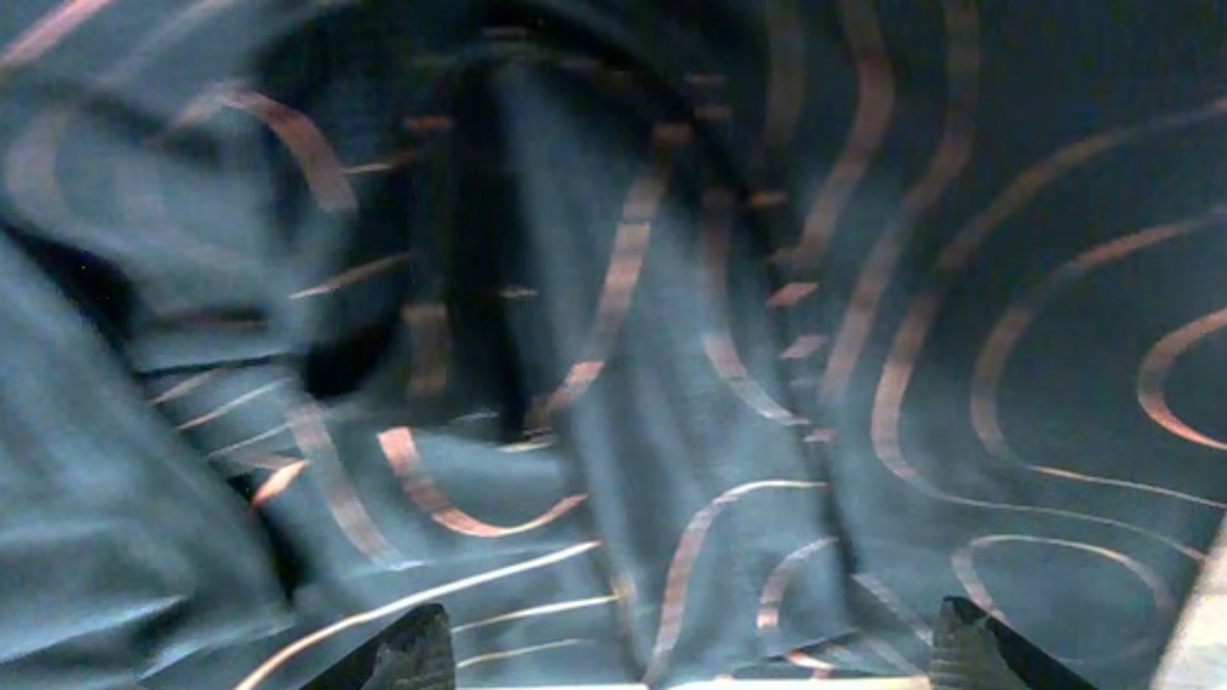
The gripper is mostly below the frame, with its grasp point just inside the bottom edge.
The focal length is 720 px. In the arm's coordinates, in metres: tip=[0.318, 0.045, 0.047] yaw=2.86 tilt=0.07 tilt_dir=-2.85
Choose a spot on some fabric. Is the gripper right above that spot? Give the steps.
Fabric: at (682, 331)
Spot straight below the gripper: (672, 453)
Offset right in the picture ≈ 0.002 m
Offset up in the picture ≈ 0.027 m
Picture right, in the arm's axes = (cos(yaw), sin(yaw)) = (cos(2.86), sin(2.86)) = (-0.961, 0.278)
Picture up, in the arm's axes = (-sin(yaw), cos(yaw)) = (-0.278, -0.961)
Move = offset right * picture right + offset up * picture up = 0.002 * (-0.961, 0.278) + 0.027 * (-0.278, -0.961) = (-0.009, -0.025) m
New position = tip + move = (0.318, 0.045) + (-0.009, -0.025) = (0.309, 0.020) m
Distance to move = sqrt((-0.009)^2 + (-0.025)^2) = 0.027 m
Lined up (within 0.02 m)? 0.027 >= 0.02, so no
